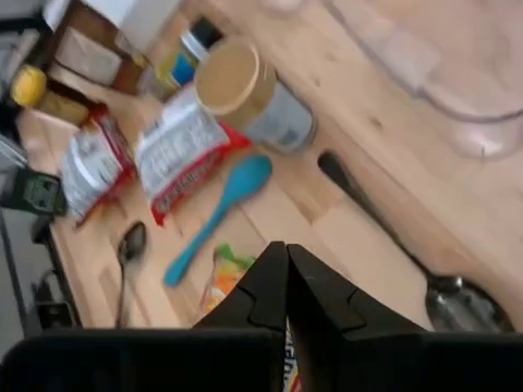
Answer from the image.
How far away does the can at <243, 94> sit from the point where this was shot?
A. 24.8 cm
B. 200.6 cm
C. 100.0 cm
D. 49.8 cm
A.
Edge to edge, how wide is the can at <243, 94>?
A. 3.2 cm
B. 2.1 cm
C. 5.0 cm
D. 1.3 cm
C.
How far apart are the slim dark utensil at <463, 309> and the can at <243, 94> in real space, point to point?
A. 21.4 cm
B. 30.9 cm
A.
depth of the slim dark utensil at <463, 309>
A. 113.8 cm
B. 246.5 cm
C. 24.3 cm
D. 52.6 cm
C.
